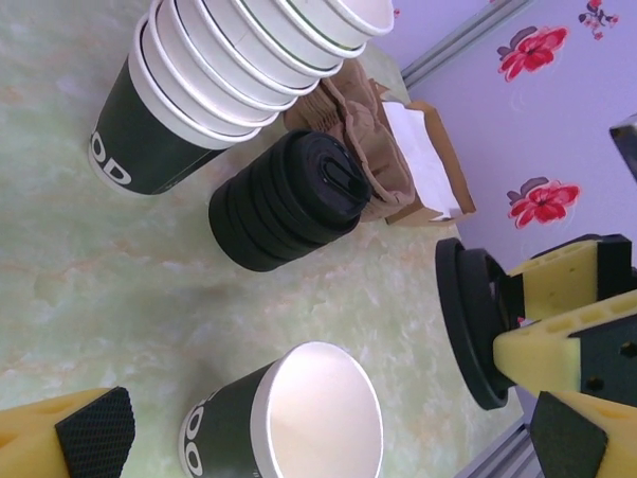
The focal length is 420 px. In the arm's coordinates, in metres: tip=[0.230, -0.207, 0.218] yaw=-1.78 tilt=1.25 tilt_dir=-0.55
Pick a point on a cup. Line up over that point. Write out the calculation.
Cup: at (306, 412)
Spot straight below the gripper: (50, 462)
Gap right in the picture ≈ 0.120 m
Gap up in the picture ≈ 0.037 m
Picture right, in the arm's axes = (cos(yaw), sin(yaw)) = (cos(-1.78), sin(-1.78)) = (-0.208, -0.978)
Picture up, in the arm's axes = (-sin(yaw), cos(yaw)) = (0.978, -0.208)
Move = gap right × picture right + gap up × picture up = 0.120 × (-0.208, -0.978) + 0.037 × (0.978, -0.208) = (0.011, -0.125) m
Goal = tip + move = (0.230, -0.207) + (0.011, -0.125) = (0.241, -0.332) m
Length of the move = √(0.011² + (-0.125)²) = 0.125 m
Lined up before the move (within 0.02 m)? 0.125 ≥ 0.02, so no
